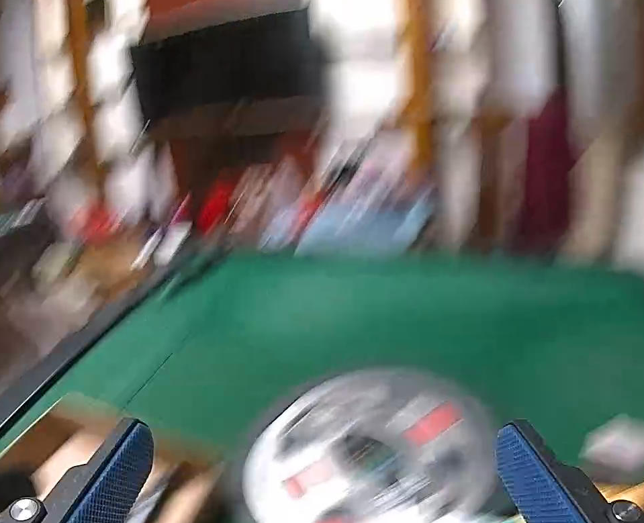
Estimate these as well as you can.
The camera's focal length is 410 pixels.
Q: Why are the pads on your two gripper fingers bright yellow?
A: They aren't yellow; they're blue.
Q: Can you tell how far the green worktop at 466,321 is from the camera in metres? Reply in plain English.
A: Estimated at 0.49 meters.
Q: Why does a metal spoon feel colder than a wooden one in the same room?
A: Metal conducts heat away from your hand faster than wood does.
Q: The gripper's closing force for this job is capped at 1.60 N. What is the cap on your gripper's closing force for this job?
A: 1.60 N
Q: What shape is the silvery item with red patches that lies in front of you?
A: It is round, like a disc.
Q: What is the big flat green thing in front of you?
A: A table or worktop surface.
